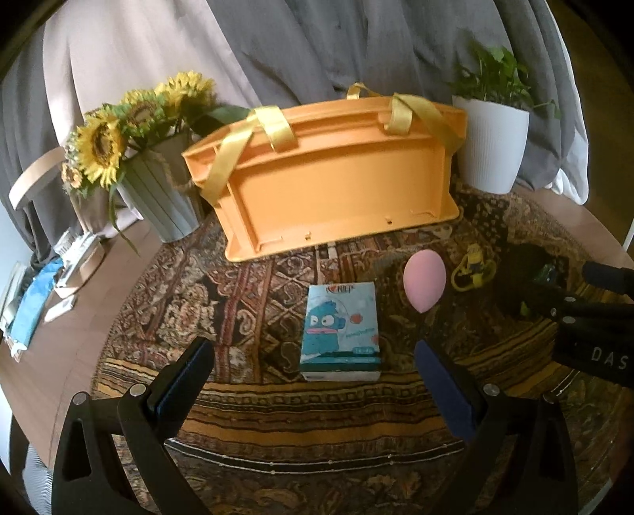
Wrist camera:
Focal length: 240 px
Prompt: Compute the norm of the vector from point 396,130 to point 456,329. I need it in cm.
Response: A straight line from point 396,130 to point 456,329 would be 17.7 cm long.

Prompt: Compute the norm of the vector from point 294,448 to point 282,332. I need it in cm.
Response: A straight line from point 294,448 to point 282,332 would be 9.8 cm long.

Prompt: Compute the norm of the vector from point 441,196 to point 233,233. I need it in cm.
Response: A straight line from point 441,196 to point 233,233 would be 23.9 cm long.

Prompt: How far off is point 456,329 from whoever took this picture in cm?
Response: In this image, the depth of point 456,329 is roughly 16.8 cm.

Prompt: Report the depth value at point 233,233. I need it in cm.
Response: Point 233,233 lies at roughly 26.1 cm from the camera.

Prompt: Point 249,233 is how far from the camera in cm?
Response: The camera sees point 249,233 at a depth of 25.0 cm.

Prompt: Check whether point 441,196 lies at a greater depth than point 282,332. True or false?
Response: True

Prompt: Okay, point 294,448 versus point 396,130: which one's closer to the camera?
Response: Of the two, point 294,448 and point 396,130, the one nearest the camera is point 294,448.

